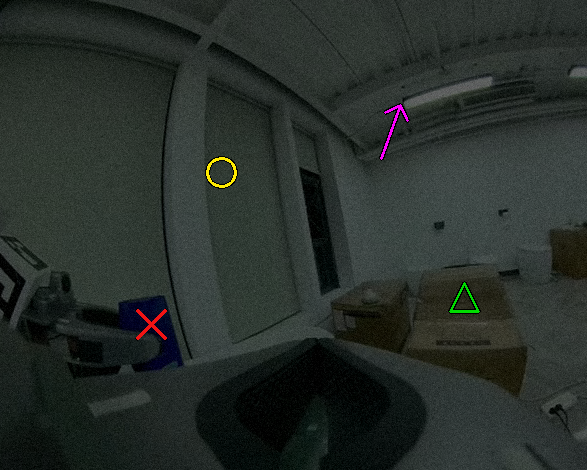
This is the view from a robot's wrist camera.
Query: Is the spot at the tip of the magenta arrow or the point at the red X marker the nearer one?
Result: The point at the red X marker
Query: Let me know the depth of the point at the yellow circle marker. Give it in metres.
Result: 1.37 m
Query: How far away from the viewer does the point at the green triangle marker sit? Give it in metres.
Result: 0.79 m
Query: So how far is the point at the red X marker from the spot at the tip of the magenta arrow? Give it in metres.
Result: 3.26 m
